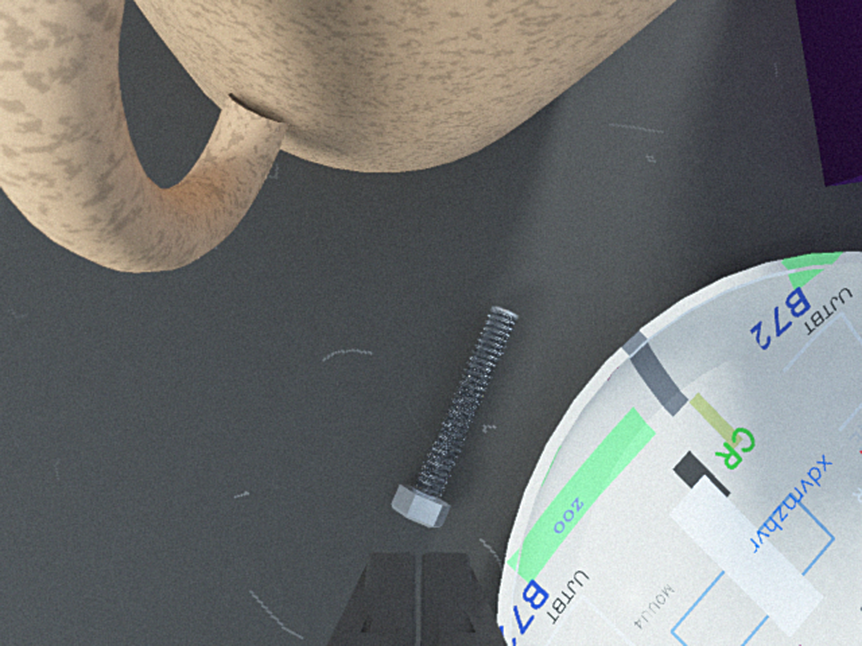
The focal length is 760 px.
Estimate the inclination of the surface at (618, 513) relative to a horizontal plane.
0 degrees
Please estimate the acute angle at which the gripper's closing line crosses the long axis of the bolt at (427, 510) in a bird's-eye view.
66 degrees
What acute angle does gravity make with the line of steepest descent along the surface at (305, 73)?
2 degrees
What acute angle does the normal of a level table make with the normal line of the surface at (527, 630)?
29 degrees
